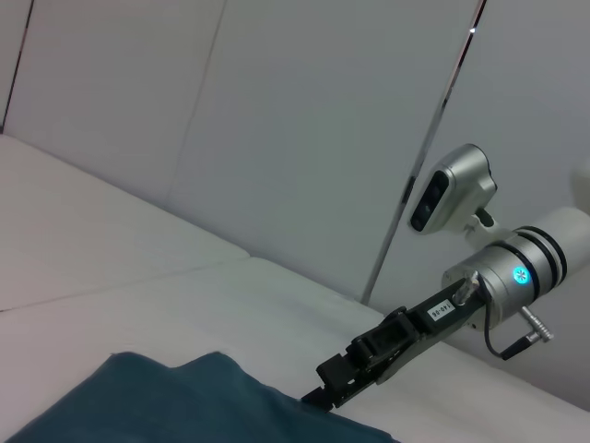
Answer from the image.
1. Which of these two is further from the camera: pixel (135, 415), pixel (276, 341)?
That would be pixel (276, 341).
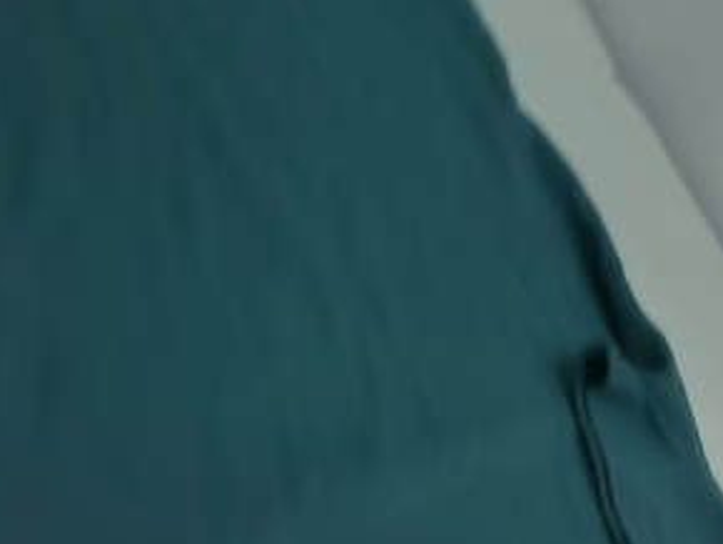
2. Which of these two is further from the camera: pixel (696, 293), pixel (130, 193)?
That would be pixel (696, 293).
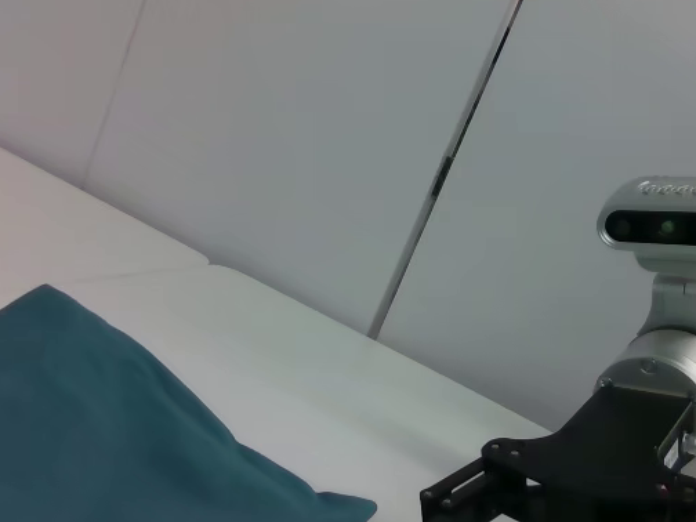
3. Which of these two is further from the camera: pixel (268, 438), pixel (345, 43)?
That would be pixel (345, 43).
